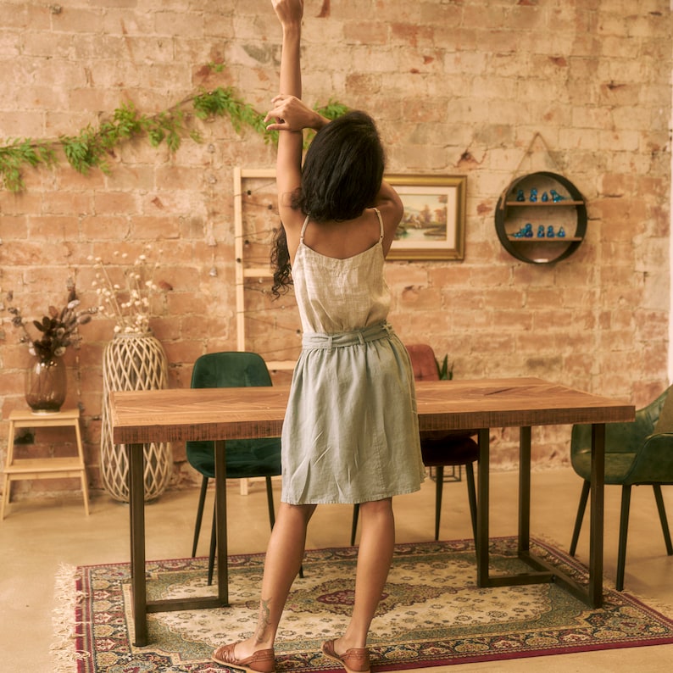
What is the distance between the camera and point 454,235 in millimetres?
5184

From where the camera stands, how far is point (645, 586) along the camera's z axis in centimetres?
336

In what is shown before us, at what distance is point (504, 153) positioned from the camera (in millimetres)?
5230

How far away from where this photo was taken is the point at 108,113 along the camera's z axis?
15.4ft

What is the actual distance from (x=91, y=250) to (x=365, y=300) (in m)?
2.71

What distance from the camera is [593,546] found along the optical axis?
3168mm

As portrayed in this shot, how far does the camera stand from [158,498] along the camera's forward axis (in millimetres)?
4738

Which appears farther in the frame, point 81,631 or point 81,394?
point 81,394

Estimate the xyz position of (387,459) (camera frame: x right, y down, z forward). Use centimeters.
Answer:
(15, 36, 251)

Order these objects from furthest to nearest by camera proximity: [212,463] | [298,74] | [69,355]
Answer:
[69,355], [212,463], [298,74]

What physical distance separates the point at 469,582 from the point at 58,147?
3.14m

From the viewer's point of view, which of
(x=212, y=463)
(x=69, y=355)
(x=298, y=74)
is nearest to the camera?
(x=298, y=74)

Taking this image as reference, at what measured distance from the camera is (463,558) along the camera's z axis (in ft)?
12.2

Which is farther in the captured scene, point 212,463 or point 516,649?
point 212,463

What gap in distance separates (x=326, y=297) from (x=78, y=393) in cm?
276

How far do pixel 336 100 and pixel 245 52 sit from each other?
1.90 feet

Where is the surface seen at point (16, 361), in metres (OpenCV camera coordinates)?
(-1.76, 0.14, 4.69)

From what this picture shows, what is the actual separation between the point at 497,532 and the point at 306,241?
88.4 inches

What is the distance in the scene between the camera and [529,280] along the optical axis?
5352 millimetres

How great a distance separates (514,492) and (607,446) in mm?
1191

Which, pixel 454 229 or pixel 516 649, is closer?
pixel 516 649

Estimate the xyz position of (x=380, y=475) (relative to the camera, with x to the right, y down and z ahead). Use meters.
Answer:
(0.13, 0.41, 2.50)

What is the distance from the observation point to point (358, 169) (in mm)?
2344
